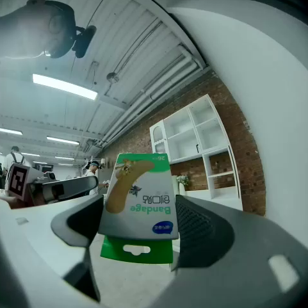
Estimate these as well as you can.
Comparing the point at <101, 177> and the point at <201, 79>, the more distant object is the point at <101, 177>.
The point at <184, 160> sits 4.7 feet from the camera.
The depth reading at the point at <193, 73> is 4.3 feet.
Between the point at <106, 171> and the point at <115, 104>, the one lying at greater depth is the point at <106, 171>.
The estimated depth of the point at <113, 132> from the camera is 9.4 feet.
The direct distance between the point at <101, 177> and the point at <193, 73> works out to 11.3 feet.
